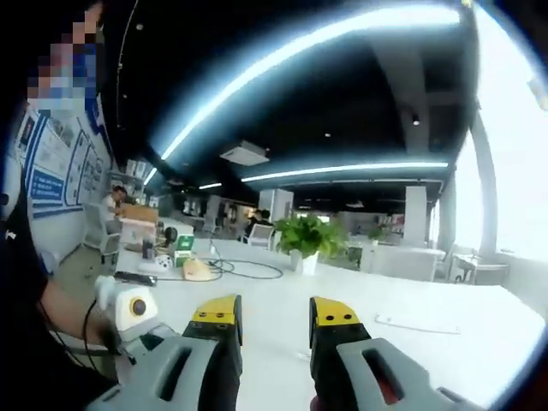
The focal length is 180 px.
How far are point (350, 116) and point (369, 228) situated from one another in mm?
3167

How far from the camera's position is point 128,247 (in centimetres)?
73.2

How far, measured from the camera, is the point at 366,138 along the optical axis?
8.794 ft

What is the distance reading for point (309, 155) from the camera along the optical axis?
3660mm

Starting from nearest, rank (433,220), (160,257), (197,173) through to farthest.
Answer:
1. (160,257)
2. (433,220)
3. (197,173)

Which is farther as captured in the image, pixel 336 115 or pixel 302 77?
pixel 336 115

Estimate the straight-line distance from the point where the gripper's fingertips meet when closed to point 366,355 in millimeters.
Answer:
83

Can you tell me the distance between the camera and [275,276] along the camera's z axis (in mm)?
828

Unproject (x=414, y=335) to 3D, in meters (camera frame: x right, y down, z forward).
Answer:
(0.341, 0.317, 0.288)

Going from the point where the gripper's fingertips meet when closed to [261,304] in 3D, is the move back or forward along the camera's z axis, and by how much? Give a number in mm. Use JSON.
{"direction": "forward", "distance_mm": 376}

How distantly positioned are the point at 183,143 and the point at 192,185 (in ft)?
5.702

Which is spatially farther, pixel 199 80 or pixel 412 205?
pixel 412 205

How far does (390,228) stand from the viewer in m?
4.206

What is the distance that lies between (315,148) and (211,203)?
346.4 cm

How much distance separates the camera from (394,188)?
14.100 feet

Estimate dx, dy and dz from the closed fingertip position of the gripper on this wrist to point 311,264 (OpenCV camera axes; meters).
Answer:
(0.147, 0.229, 0.819)

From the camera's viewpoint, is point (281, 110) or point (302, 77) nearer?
point (302, 77)

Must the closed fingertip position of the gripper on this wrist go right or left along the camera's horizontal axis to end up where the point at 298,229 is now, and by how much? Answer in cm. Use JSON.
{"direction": "right", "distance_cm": 6.8}

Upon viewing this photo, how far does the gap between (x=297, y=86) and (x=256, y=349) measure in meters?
2.483

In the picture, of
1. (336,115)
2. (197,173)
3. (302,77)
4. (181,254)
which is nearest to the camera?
(181,254)

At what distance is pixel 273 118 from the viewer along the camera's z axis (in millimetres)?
2667

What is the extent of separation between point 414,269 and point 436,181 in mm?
4142

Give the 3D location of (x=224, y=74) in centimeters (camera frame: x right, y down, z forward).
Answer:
(-72.3, -174.0, 172.3)

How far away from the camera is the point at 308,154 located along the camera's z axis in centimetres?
361.5

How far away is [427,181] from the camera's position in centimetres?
355.6

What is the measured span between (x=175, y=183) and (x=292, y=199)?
3.689m

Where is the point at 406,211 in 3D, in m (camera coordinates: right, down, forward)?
(3.247, -0.017, 3.954)
